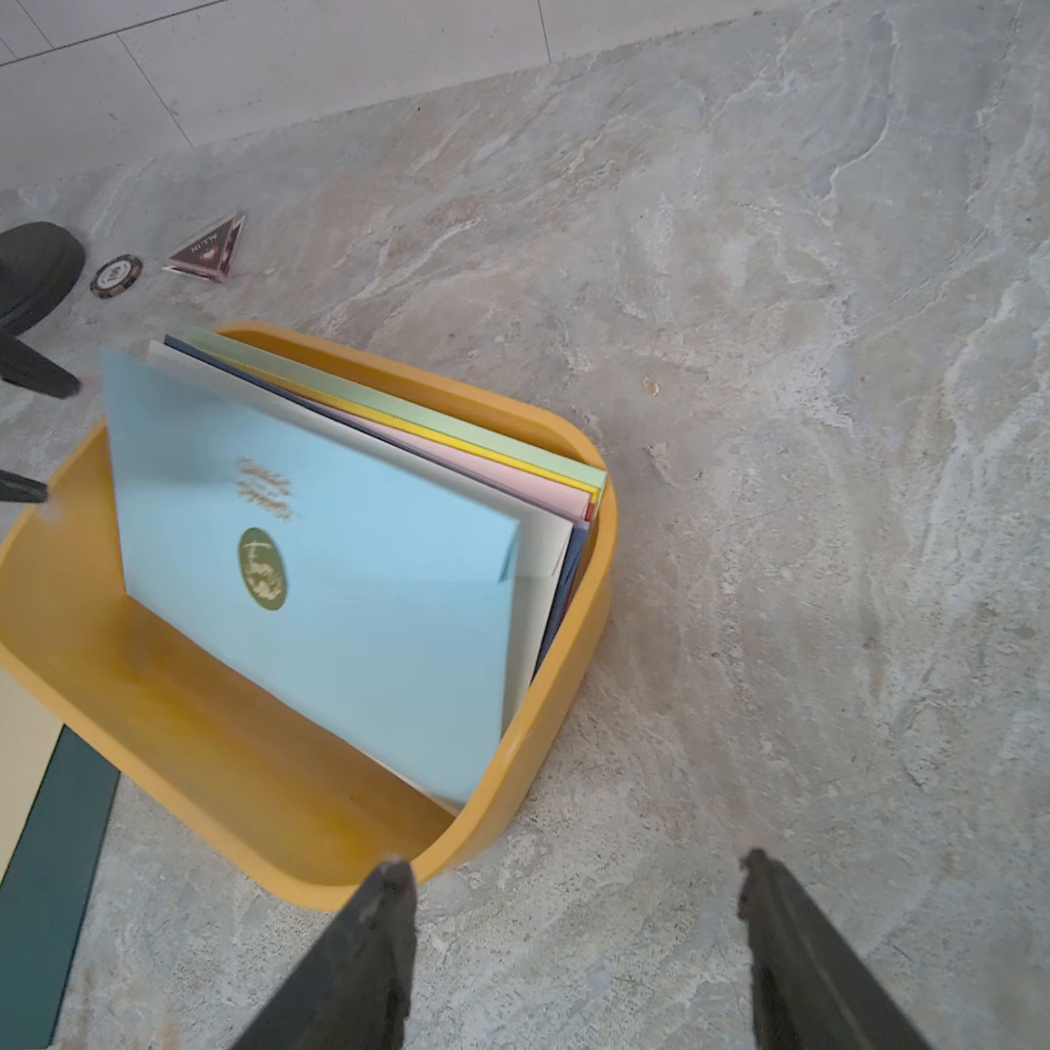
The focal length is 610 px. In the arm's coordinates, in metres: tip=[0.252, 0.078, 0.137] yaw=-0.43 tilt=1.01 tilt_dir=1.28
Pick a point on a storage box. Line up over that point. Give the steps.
Storage box: at (282, 794)
Where the gripper would land: (660, 907)
Error right in the picture ≈ -0.138 m
Error up in the picture ≈ 0.033 m
Picture right, in the arm's axes = (cos(yaw), sin(yaw)) = (cos(-0.43), sin(-0.43)) = (0.909, -0.417)
Picture up, in the arm's axes = (-sin(yaw), cos(yaw)) = (0.417, 0.909)
Move = error right · picture right + error up · picture up = -0.138 · (0.909, -0.417) + 0.033 · (0.417, 0.909) = (-0.112, 0.088) m
Target = tip + move = (0.252, 0.078) + (-0.112, 0.088) = (0.140, 0.166) m
Length of the move = √((-0.112)² + 0.088²) = 0.142 m
Lined up already (within 0.02 m)? 0.142 ≥ 0.02, so no
